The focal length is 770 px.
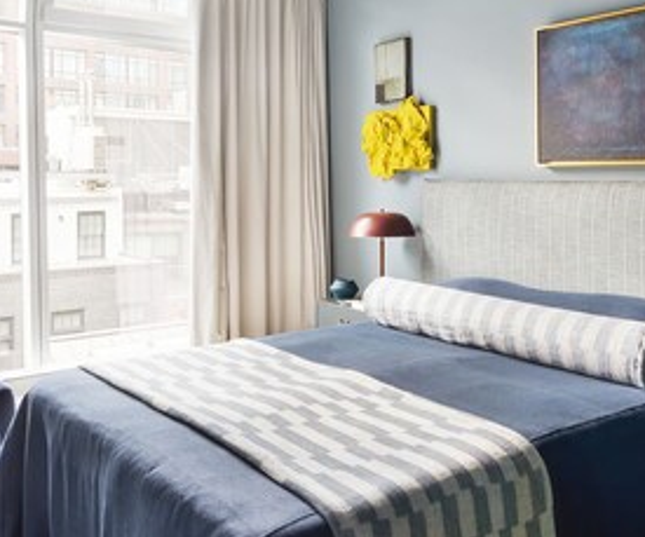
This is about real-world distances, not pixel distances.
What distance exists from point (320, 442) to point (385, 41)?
286cm

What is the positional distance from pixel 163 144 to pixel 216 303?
953 mm

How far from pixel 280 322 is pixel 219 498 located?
293cm

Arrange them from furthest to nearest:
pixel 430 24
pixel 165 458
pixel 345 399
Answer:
pixel 430 24
pixel 345 399
pixel 165 458

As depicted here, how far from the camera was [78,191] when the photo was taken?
4.11m

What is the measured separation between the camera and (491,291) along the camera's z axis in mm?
3248

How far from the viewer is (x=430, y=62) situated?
395 centimetres

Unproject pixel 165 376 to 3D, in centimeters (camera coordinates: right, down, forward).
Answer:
(-51, 34, 257)

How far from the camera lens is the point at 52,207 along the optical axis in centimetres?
405

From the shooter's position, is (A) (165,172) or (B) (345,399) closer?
(B) (345,399)

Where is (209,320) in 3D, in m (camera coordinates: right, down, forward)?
(-0.62, 0.28, 4.39)

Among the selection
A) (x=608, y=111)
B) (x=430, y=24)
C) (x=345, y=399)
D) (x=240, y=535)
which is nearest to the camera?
(x=240, y=535)

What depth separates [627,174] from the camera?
3.08m

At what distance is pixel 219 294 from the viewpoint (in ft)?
14.5

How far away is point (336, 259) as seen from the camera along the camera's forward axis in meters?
4.79

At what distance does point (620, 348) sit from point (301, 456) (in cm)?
115

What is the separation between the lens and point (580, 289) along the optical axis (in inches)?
123

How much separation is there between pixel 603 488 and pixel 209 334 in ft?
8.98

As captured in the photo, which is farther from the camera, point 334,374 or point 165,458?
point 334,374

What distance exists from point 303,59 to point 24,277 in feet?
6.55

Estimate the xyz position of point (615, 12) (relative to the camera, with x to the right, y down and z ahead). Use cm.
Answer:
(118, -103, 298)

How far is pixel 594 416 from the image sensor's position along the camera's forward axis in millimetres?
2150

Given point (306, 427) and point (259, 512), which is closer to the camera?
point (259, 512)
